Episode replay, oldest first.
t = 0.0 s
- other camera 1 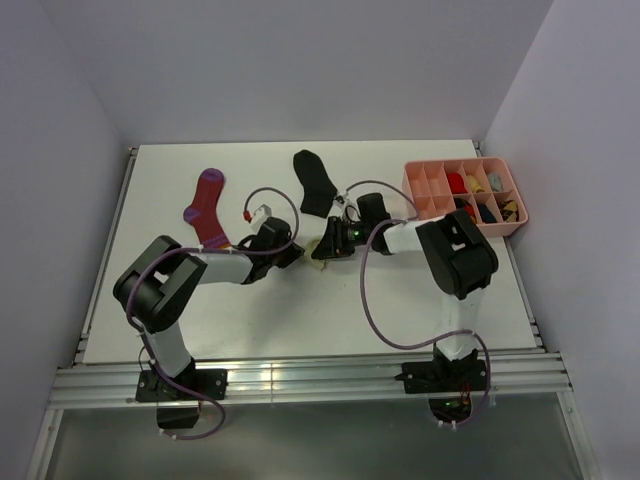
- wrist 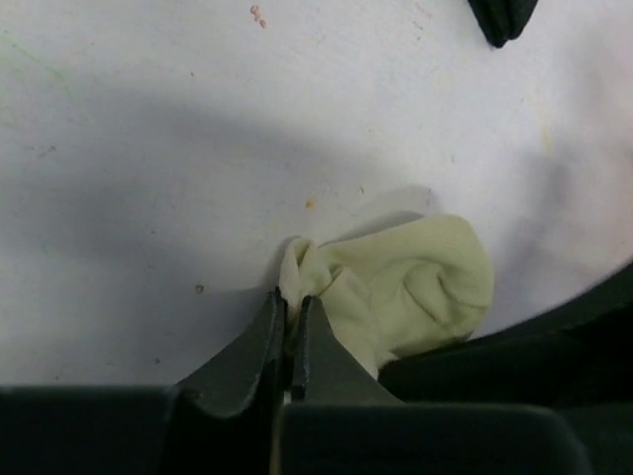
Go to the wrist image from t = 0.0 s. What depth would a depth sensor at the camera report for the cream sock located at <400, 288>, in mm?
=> 173
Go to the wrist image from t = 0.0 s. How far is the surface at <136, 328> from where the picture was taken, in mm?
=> 129
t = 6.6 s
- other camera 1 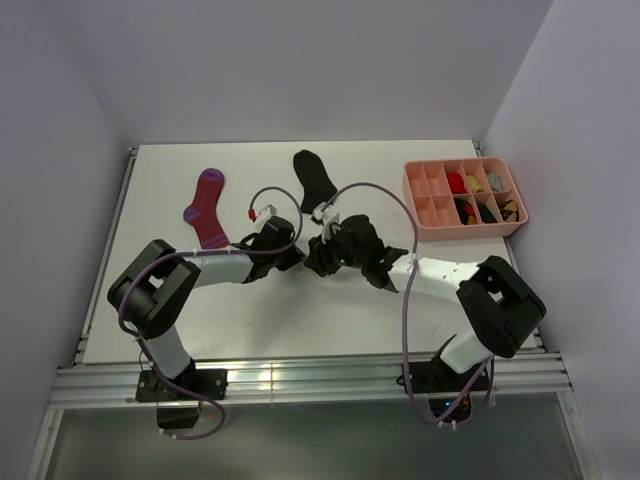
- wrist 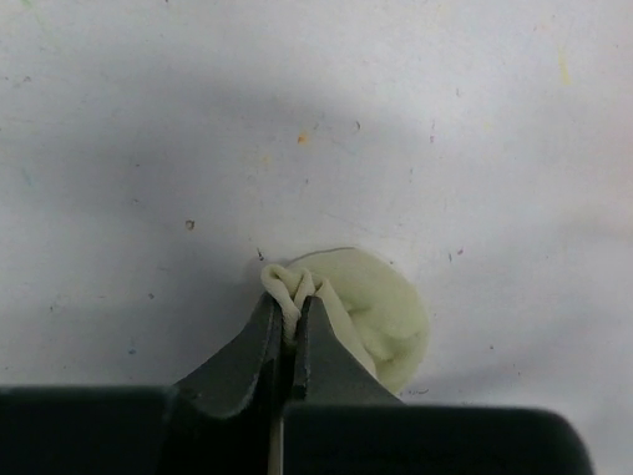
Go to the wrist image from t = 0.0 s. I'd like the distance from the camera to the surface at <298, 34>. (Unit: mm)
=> 139
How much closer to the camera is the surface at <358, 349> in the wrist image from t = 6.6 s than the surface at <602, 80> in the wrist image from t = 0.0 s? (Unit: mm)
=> 84
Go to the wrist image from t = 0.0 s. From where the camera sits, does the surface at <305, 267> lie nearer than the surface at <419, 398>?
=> yes
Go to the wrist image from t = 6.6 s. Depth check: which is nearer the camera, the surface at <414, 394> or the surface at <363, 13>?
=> surface at <363, 13>
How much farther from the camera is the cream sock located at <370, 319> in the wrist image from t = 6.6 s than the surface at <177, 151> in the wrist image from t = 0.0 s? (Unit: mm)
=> 49
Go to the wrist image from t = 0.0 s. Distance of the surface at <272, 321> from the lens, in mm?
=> 116
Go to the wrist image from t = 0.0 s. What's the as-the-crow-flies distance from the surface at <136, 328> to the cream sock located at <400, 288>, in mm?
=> 90
